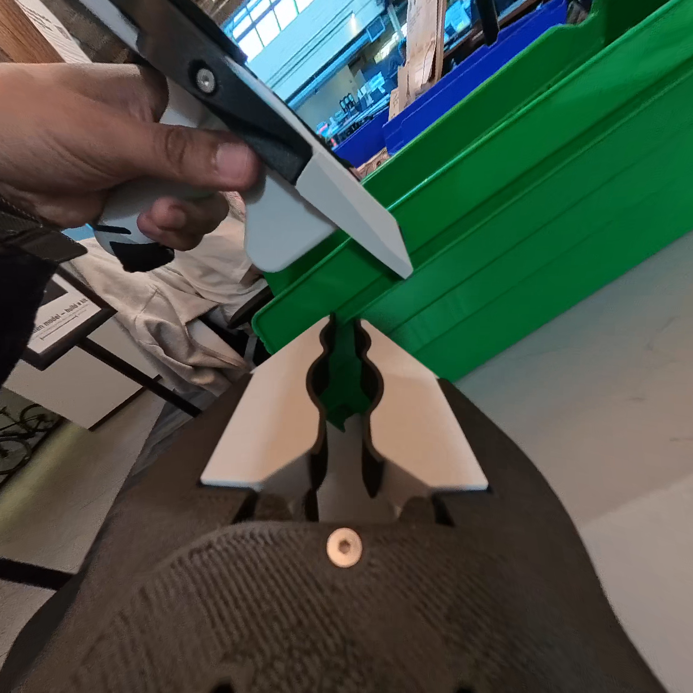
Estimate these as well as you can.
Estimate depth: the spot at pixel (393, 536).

5.1 centimeters.

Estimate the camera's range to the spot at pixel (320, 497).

21.2 centimeters.

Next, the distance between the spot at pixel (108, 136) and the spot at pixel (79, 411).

496.0 centimeters.

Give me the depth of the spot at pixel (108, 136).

10.5 centimeters.

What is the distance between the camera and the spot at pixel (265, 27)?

461.5 centimeters.

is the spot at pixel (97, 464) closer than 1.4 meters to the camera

No.

